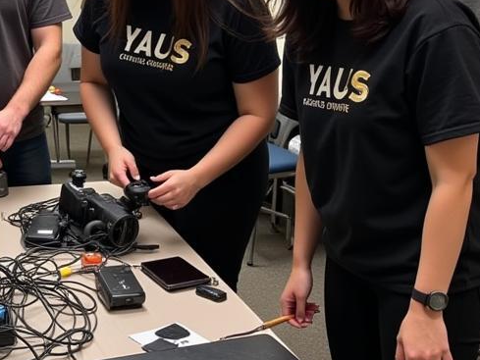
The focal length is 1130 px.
**Is the point at (376, 21) or the smartphone the nearer one?**
The point at (376, 21).

**Tell me the distance from the viewpoint to the point at (458, 286).**
~1.87 meters.

**How far is the point at (413, 143) from me, looking through this camera?**
~1.85 meters.

**Compute the depth of the point at (319, 169) in camera coordinates.**
~2.00 meters.

**So how far is the point at (376, 21) from the smartphone located at (174, 273)?**
~0.62 meters.

